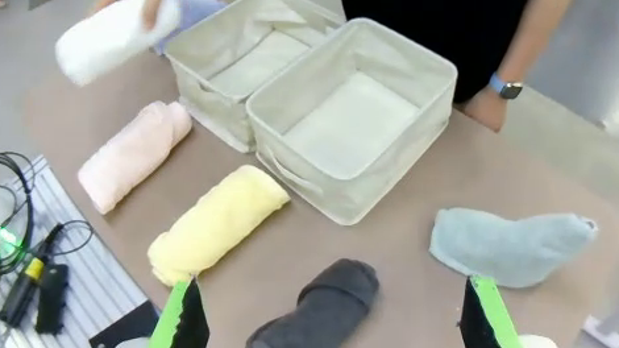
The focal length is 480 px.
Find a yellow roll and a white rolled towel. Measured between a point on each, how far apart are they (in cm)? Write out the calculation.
Yellow roll: at (217, 223), depth ≈ 66.5 cm
White rolled towel: at (106, 40), depth ≈ 63.8 cm
Offset across the image ≈ 31.7 cm
Depth offset = 66.5 - 63.8 = 2.7 cm
Straight-line distance = sqrt(offset across the image^2 + depth offset^2) = sqrt(31.7^2 + 2.7^2) = 31.8 cm
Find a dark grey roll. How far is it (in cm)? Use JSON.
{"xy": [310, 322], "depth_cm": 56.9}
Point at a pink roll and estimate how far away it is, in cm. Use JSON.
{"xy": [131, 154], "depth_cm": 75.0}
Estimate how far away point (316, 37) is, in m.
0.954
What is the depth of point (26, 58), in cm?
240.4
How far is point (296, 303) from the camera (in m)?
0.658
